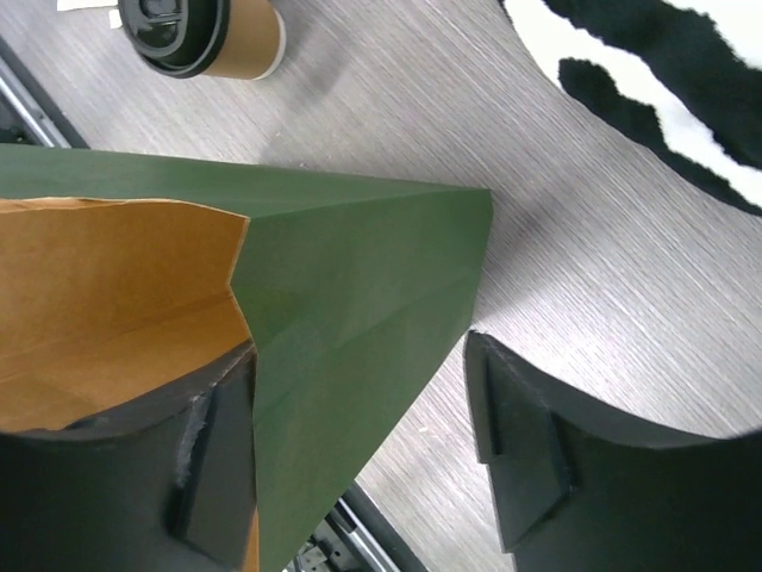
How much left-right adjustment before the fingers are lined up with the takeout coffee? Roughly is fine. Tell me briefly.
About 104 millimetres to the left, I think.

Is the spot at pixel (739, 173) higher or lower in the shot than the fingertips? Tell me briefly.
In the shot, the spot at pixel (739, 173) appears higher than the fingertips.

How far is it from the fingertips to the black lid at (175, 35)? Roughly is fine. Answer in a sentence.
Distance is 270 millimetres.

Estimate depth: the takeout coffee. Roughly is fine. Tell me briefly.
Estimated at 307 millimetres.

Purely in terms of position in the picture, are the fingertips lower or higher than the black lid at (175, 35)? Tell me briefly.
In the picture, the fingertips appear lower than the black lid at (175, 35).

